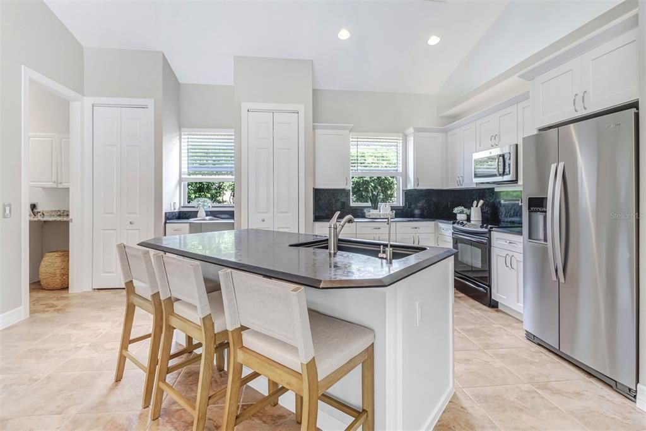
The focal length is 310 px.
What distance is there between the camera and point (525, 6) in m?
3.73

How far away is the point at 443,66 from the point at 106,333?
5.55 meters

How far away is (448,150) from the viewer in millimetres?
5023

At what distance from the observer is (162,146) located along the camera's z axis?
434cm

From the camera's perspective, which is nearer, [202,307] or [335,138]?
[202,307]

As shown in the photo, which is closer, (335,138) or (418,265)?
(418,265)

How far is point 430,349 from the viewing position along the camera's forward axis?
1.66m

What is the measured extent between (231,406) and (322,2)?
417cm

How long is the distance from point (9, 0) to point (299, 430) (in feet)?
15.4

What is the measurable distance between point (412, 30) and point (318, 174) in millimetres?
2331

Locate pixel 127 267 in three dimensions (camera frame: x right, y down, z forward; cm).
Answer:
(-130, 34, 207)

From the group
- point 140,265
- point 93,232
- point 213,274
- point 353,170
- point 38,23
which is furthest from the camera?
point 353,170

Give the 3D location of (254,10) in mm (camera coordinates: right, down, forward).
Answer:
(-825, -2468, 3762)

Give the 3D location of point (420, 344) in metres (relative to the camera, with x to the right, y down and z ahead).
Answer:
(0.49, 0.64, 1.56)

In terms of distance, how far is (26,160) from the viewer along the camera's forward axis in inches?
131

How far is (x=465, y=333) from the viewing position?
2947mm

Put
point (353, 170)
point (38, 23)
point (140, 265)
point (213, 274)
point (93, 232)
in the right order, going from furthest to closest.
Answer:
1. point (353, 170)
2. point (93, 232)
3. point (38, 23)
4. point (213, 274)
5. point (140, 265)

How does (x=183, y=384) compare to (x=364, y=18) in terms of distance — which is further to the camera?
(x=364, y=18)

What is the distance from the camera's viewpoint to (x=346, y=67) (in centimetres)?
471

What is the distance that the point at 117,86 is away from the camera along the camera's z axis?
4.23 m

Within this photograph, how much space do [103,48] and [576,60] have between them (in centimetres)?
528

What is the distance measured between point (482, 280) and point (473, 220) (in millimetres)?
877

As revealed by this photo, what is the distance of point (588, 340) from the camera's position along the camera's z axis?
217 centimetres
